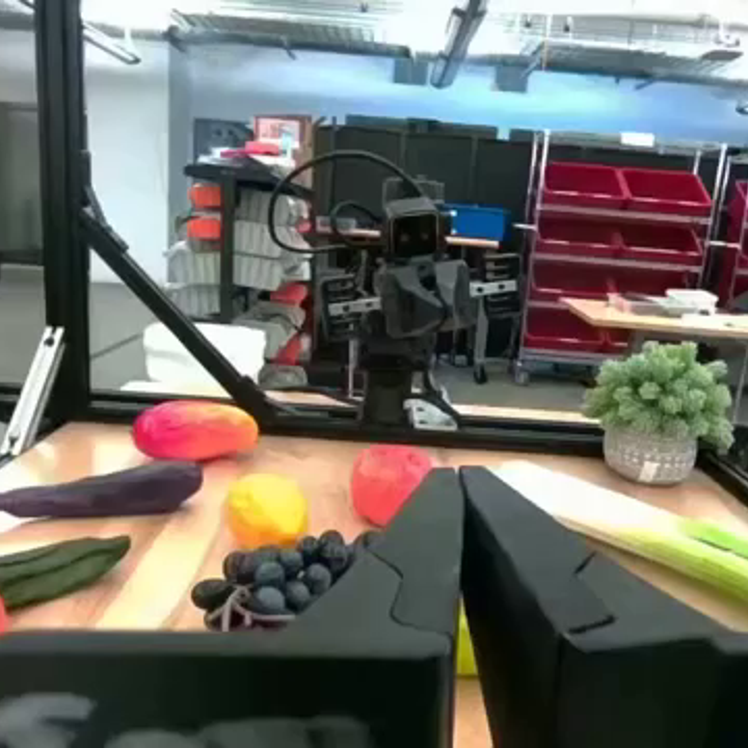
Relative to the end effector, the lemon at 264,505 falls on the left.
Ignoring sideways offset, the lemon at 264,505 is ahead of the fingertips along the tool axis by 32 cm.
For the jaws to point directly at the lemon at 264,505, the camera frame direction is down.
